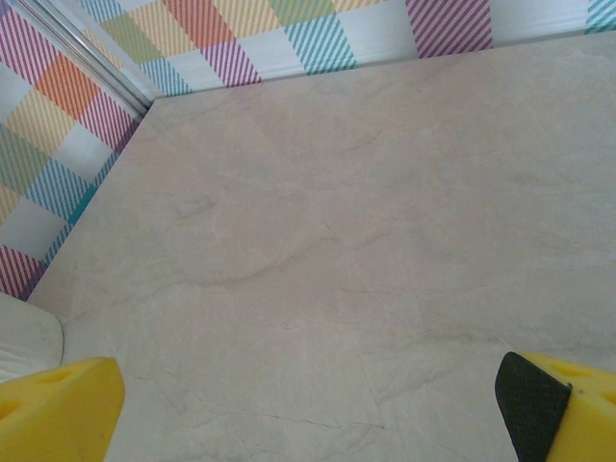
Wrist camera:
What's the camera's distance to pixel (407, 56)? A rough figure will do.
497 millimeters from the camera.

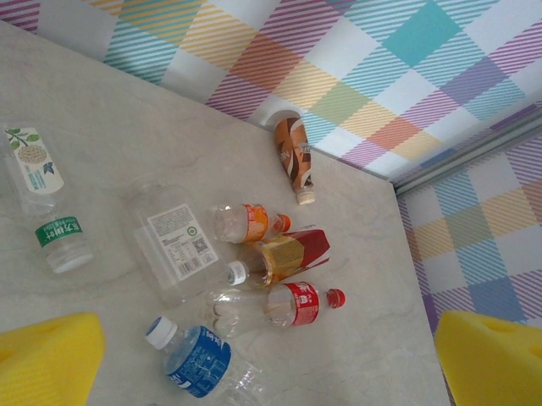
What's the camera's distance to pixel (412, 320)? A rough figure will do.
704 millimeters from the camera.

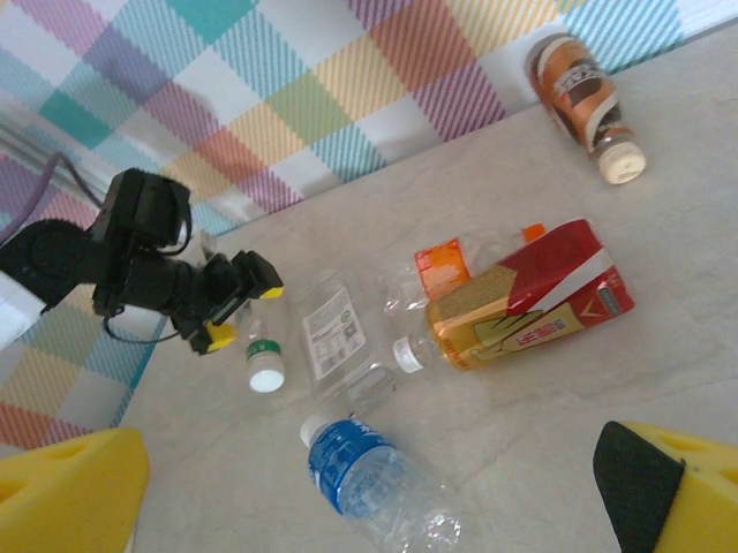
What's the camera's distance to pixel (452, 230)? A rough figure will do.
486 millimeters from the camera.

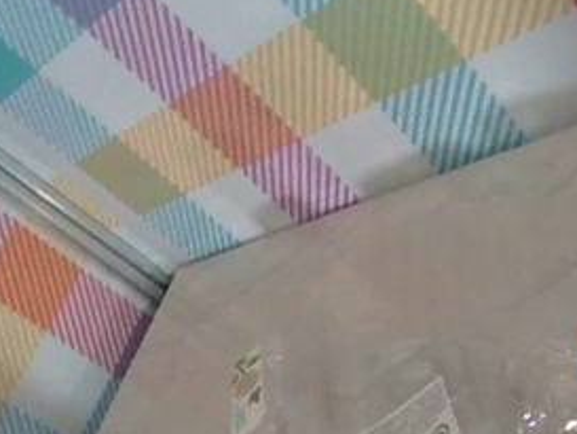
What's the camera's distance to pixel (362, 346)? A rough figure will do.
600 millimeters from the camera.

